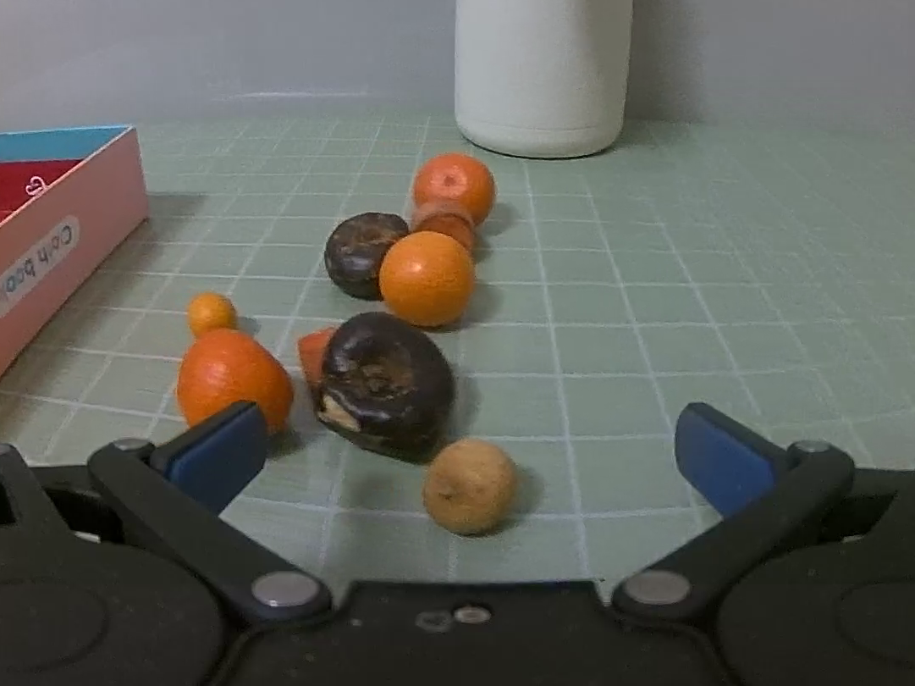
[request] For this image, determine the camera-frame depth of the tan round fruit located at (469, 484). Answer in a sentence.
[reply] The distance between the lens and the tan round fruit located at (469, 484) is 0.155 metres.
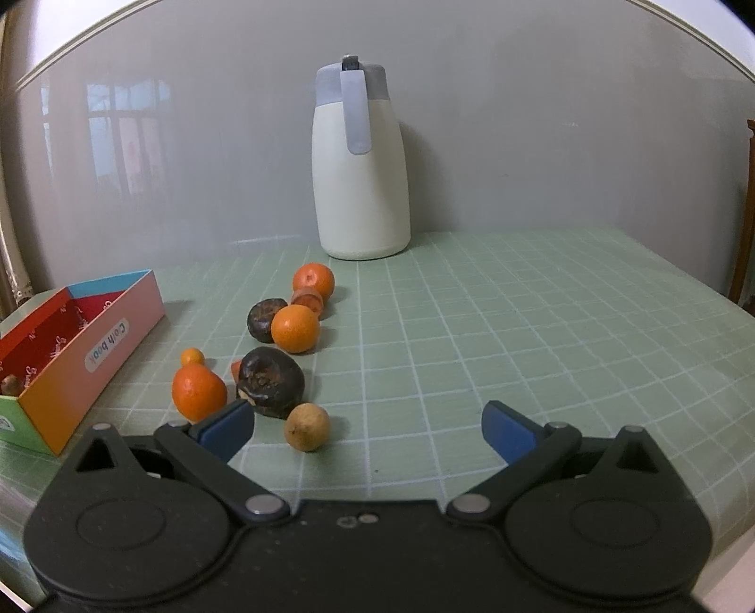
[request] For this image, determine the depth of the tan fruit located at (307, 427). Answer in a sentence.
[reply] The distance between the lens and the tan fruit located at (307, 427) is 0.174 metres.
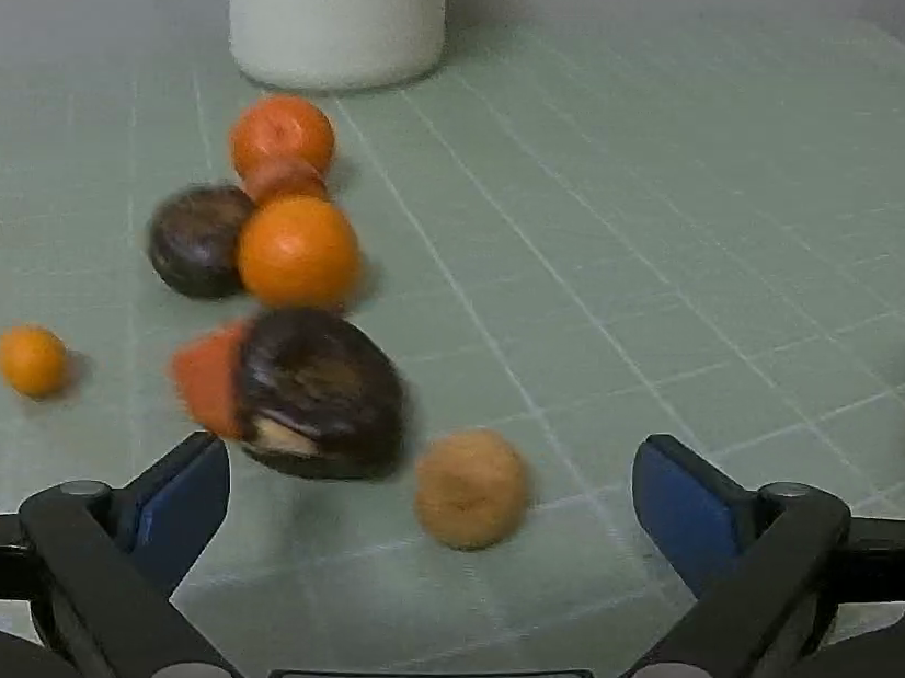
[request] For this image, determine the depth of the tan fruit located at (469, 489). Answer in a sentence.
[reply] The distance between the lens and the tan fruit located at (469, 489) is 0.168 metres.
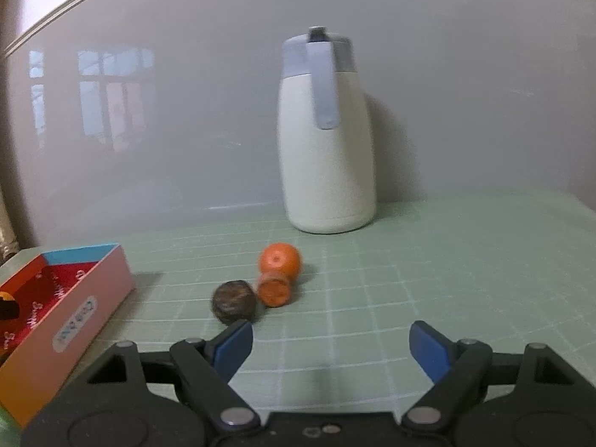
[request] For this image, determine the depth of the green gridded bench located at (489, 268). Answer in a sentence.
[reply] The distance between the lens and the green gridded bench located at (489, 268) is 0.298 metres.
